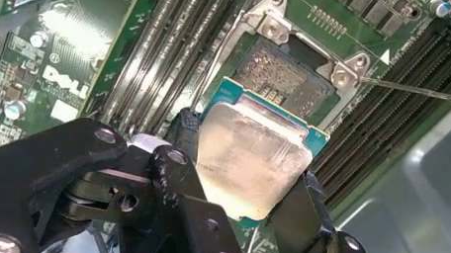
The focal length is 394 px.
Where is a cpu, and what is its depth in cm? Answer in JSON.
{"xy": [253, 160], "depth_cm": 14.2}
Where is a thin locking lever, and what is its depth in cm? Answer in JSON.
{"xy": [416, 90], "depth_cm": 21.2}
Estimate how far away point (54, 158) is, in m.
0.086
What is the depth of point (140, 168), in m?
0.111
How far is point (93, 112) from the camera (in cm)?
20.9
